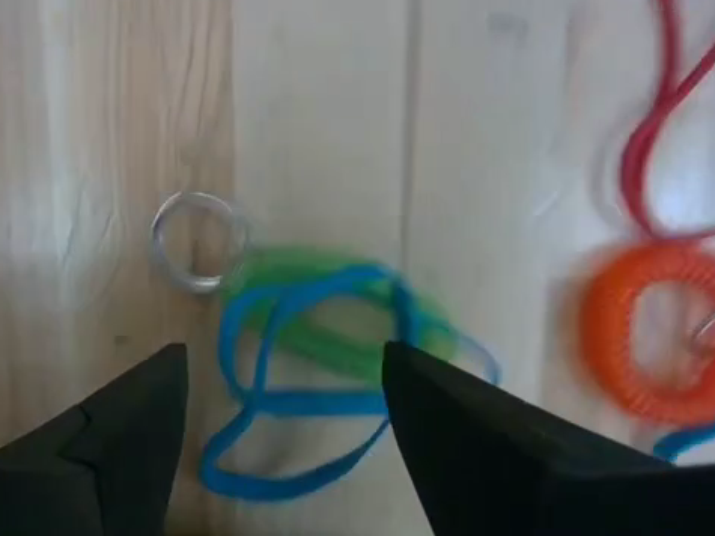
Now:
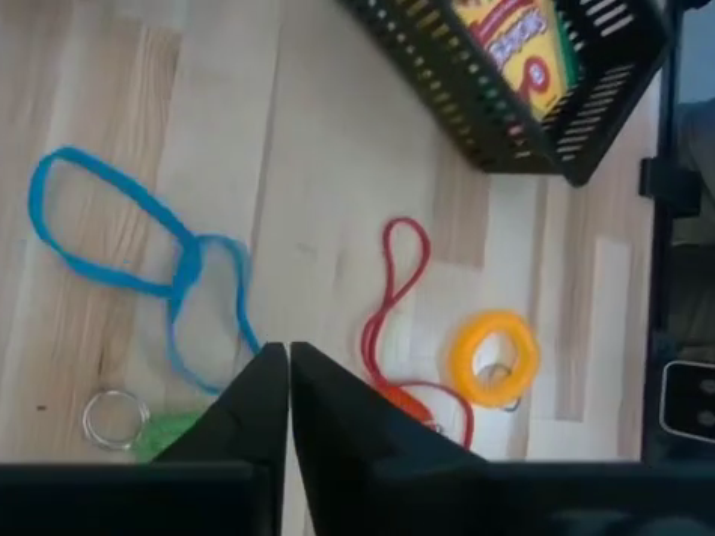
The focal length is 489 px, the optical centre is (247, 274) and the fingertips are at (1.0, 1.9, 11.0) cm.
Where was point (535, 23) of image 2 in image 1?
out of view
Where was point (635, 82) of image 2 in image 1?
out of view
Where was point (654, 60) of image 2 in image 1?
out of view
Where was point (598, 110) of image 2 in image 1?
out of view
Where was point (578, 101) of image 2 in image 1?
out of view
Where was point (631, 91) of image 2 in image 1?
out of view
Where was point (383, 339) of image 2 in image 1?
[658, 164]
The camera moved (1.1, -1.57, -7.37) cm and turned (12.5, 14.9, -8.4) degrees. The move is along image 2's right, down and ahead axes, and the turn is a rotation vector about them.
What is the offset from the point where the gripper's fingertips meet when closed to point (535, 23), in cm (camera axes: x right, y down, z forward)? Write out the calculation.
Same point in image 1: out of view, so can't triangulate
Depth ≈ 23.3 cm
Right of the camera ≈ 13.9 cm
Down from the camera ≈ -12.1 cm
Offset = (right, down, depth) − fingertips = (13.9, -12.1, 23.3) − (1.0, 1.9, 11.0) = (12.9, -14.0, 12.3) cm
Would the fingertips close on that exact spot? no
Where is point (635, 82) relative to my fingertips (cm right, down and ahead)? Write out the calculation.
Same point in image 1: out of view, so can't triangulate
Depth ≈ 23.1 cm
Right of the camera ≈ 18.6 cm
Down from the camera ≈ -9.2 cm
Offset = (right, down, depth) − fingertips = (18.6, -9.2, 23.1) − (1.0, 1.9, 11.0) = (17.6, -11.1, 12.1) cm
Would the fingertips close on that exact spot? no
